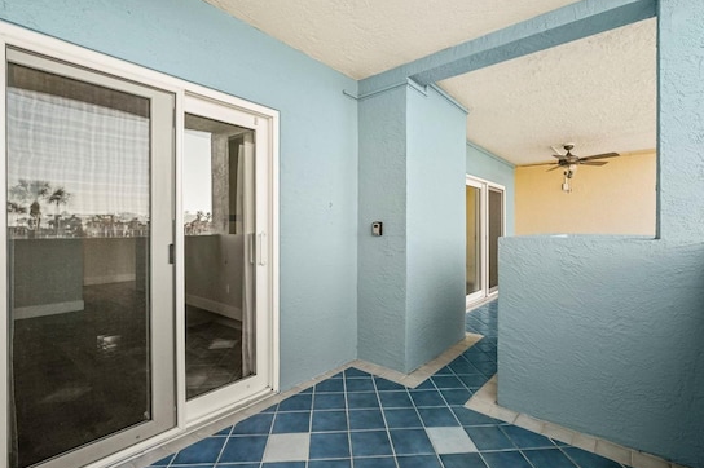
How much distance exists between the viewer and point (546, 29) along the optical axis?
2.12 m

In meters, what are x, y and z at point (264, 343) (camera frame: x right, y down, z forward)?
(-0.65, 0.81, 2.45)

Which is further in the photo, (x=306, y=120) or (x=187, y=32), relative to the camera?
(x=306, y=120)

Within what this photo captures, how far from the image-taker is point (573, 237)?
6.79ft

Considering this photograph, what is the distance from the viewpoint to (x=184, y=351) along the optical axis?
197 cm

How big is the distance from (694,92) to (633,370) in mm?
1504

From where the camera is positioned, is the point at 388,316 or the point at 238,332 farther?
the point at 388,316

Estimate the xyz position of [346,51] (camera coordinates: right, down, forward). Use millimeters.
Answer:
(-44, -1414, 2608)

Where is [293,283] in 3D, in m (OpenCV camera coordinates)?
(-0.46, 0.39, 2.57)

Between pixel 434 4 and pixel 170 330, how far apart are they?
8.25 feet

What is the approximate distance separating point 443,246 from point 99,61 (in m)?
2.91

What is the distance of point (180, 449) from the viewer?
6.03ft

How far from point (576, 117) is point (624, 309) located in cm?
308

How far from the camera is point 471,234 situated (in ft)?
18.5

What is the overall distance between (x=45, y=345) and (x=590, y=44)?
12.8 ft

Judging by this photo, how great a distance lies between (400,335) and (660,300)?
1.71 m

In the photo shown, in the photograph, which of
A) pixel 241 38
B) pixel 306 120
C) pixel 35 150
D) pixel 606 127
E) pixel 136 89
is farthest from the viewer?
pixel 606 127

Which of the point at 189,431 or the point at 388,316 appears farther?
the point at 388,316

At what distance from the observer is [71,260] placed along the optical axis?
1615mm

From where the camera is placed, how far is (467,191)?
5.48m

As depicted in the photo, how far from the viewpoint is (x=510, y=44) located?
2295mm

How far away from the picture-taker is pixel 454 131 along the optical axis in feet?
11.7

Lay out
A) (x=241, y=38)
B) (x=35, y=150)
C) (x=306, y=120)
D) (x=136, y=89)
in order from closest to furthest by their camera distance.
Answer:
(x=35, y=150)
(x=136, y=89)
(x=241, y=38)
(x=306, y=120)
